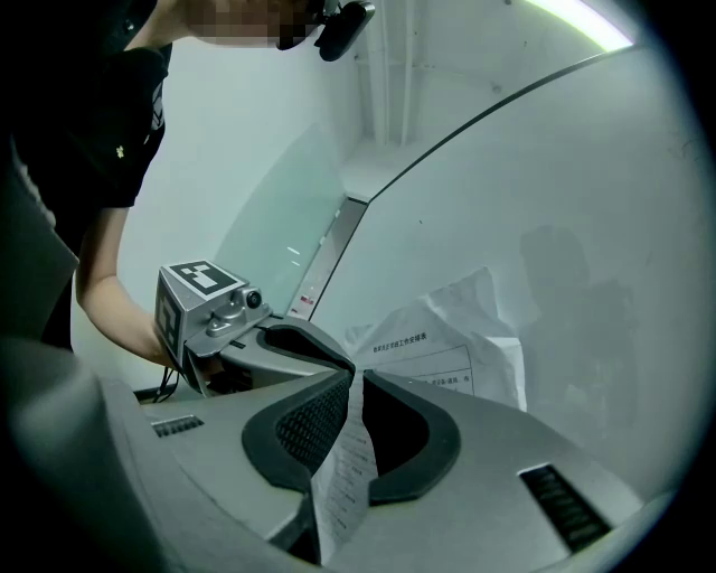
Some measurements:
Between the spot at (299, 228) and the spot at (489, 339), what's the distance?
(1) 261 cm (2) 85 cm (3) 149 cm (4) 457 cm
(3)

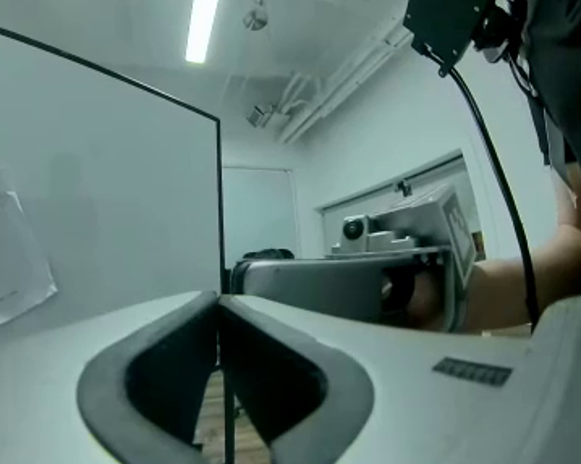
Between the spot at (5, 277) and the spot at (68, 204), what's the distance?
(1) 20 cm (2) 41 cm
(1)

